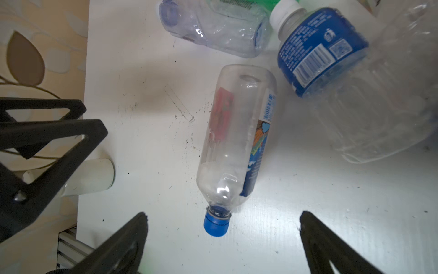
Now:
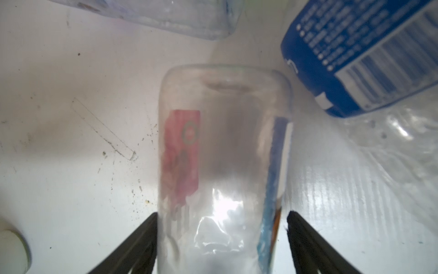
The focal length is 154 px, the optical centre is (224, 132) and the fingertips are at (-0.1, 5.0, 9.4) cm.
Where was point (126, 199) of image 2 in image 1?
[181, 145]
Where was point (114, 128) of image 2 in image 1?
[184, 102]
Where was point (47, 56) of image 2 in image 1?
[158, 61]
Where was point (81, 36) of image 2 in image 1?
[179, 52]
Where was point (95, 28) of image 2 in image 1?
[187, 49]
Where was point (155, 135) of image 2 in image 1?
[207, 108]
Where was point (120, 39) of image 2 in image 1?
[200, 55]
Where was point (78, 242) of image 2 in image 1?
[146, 171]
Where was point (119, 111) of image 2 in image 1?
[189, 93]
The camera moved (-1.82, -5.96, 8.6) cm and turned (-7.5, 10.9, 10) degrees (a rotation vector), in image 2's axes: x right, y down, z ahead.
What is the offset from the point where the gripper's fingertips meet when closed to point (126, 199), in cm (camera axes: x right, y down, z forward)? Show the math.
Same point in image 1: (181, 145)
Lens distortion: small
Corrected for the turn = (181, 145) rotated by (7.5, -10.9, -10) degrees = (149, 136)
Shift in y = 136 - 199 = -63 px
Pixels from centre = 136 - 132 = 4 px
Depth = (focal length × move down - pixels from centre × move ahead) / shift = (154 × (-5.96) - 4 × 8.6) / (-63) = (-917.84 - 34.4) / (-63) = -952.24 / (-63) = 15.1 cm
Right of the camera ≈ -9.7 cm
Down from the camera ≈ 6.2 cm
From the fingertips = (right, down, depth) - fingertips = (-9.7, 6.2, 15.1) - (-0.1, 5.0, 9.4) = (-9.6, 1.2, 5.7) cm
If I closed now, would that point be between the fingertips? no
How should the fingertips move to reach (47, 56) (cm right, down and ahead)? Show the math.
Same point in image 1: (158, 61)
Lens distortion: small
Corrected for the turn = (158, 61) rotated by (7.5, -10.9, -10) degrees = (97, 42)
Shift in x = 97 - 47 = 50 px
Pixels from centre = 97 - 224 = -127 px
Depth = (focal length × move right - pixels from centre × move ahead) / shift = (154 × (-1.82) - (-127) × 8.6) / 50 = (-280.28 - (-1092.2)) / 50 = 811.92 / 50 = 16.2 cm
Right of the camera ≈ -18.8 cm
Down from the camera ≈ -7.5 cm
From the fingertips = (right, down, depth) - fingertips = (-18.8, -7.5, 16.2) - (-0.1, 5.0, 9.4) = (-18.7, -12.5, 6.8) cm
If I closed now, would that point be between the fingertips? no
